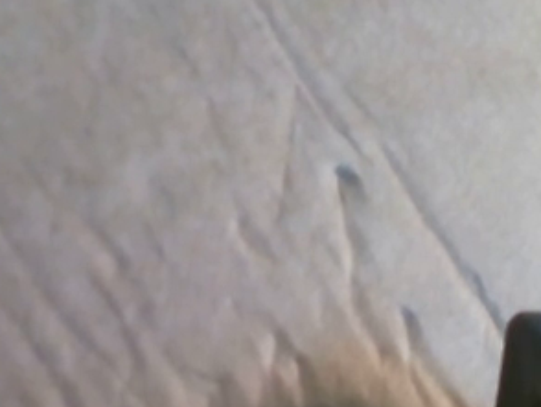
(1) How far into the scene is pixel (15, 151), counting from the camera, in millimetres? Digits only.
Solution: 118
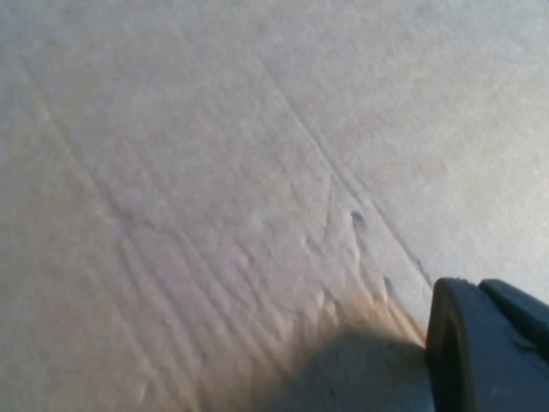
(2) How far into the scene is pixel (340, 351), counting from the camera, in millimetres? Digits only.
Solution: 123
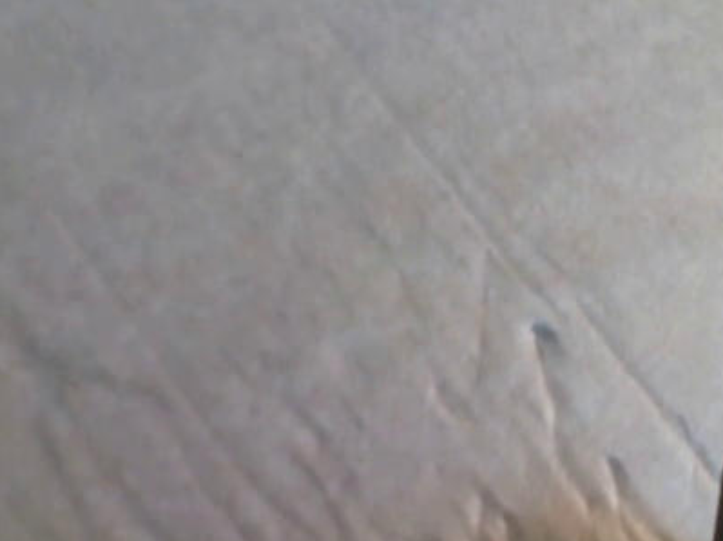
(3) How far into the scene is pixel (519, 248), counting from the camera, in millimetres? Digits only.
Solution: 148
